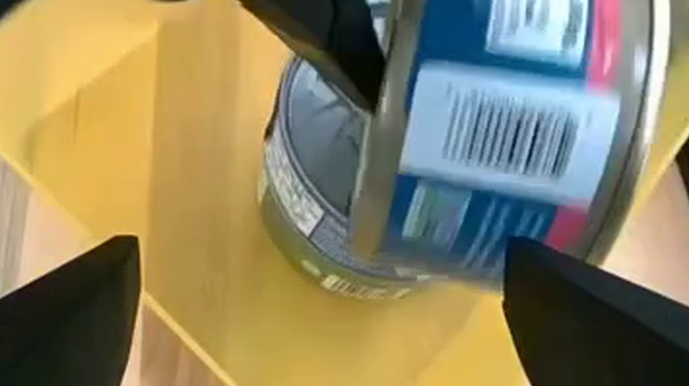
[request] Does the spot at pixel (664, 346) lie beyond 1.2 inches of the camera?
[reply] yes
[request] For this image, determine the depth of the spot at pixel (658, 210).
[reply] The depth is 11.2 inches.
[request] closer one? the spot at pixel (105, 309) / the spot at pixel (590, 8)
[reply] The spot at pixel (105, 309), by the look of it.
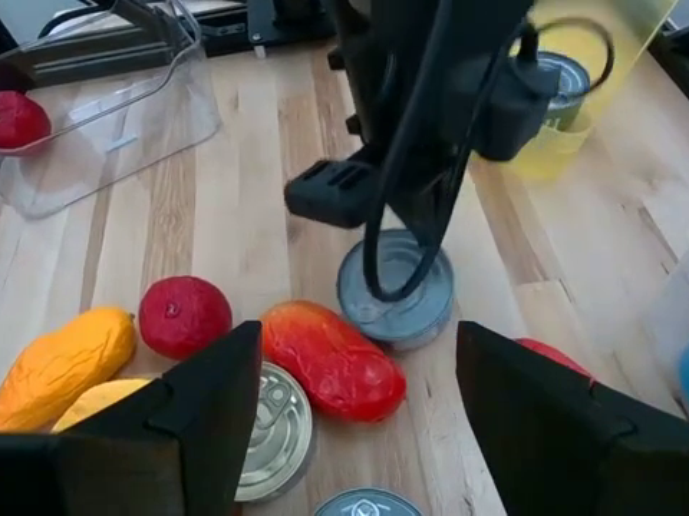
[request] Does the spot at pixel (564, 328) lie beyond 35 inches of the camera?
[reply] no
[request] For this image, determine the depth of the spot at pixel (485, 25).
[reply] The depth is 7.4 inches.
[request] closer one? the spot at pixel (96, 324) / the spot at pixel (368, 128)
[reply] The spot at pixel (368, 128), by the look of it.
